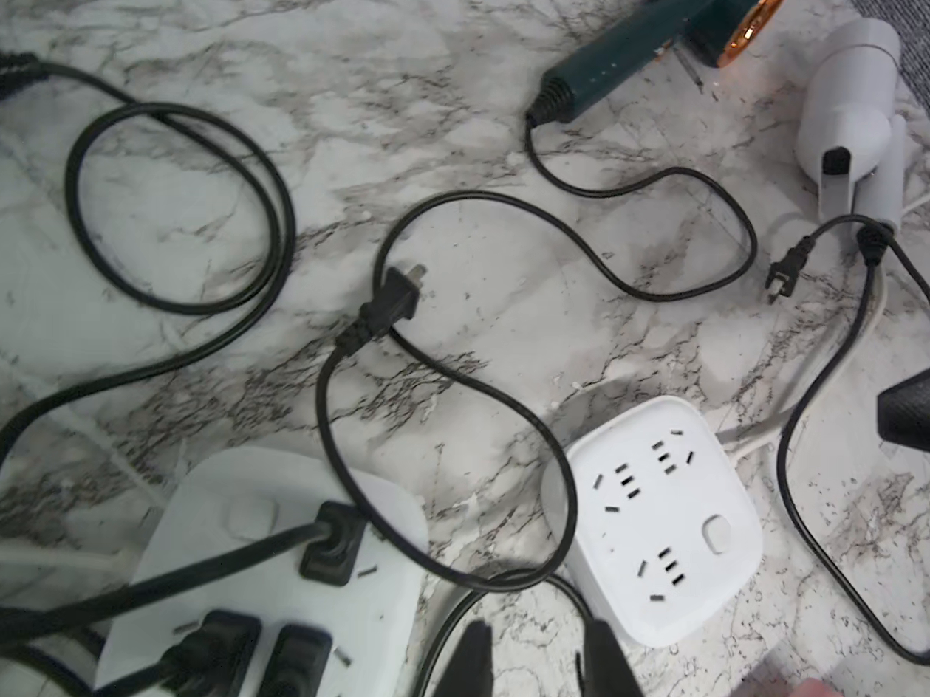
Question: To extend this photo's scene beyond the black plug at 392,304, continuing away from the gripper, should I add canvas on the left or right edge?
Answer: Left.

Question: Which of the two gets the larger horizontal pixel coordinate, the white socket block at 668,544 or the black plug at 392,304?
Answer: The white socket block.

